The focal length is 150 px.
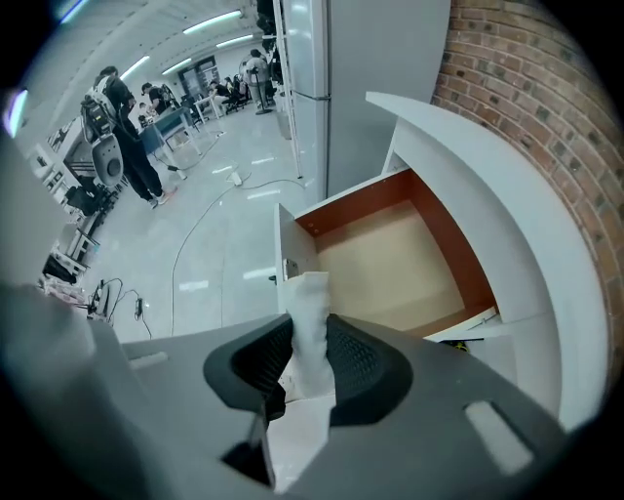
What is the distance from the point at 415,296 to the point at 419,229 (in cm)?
14.9

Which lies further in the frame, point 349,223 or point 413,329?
point 349,223

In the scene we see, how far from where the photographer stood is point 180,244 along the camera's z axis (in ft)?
3.082

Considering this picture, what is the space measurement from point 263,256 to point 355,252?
647 mm

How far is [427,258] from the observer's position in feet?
0.865

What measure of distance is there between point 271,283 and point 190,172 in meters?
1.974

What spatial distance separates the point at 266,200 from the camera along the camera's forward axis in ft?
3.599

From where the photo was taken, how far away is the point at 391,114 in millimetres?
454

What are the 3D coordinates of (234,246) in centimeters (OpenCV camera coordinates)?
(-51.3, 2.5, 89.9)

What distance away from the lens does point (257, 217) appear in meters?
1.014

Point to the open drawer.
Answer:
(390, 263)

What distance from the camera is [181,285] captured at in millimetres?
771

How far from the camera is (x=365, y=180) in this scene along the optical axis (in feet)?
2.458

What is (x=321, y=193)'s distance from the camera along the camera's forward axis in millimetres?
772

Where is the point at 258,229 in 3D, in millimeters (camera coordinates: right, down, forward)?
(-363, -86, 956)

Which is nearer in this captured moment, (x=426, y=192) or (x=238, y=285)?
(x=426, y=192)

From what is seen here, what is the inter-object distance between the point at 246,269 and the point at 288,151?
1359 mm
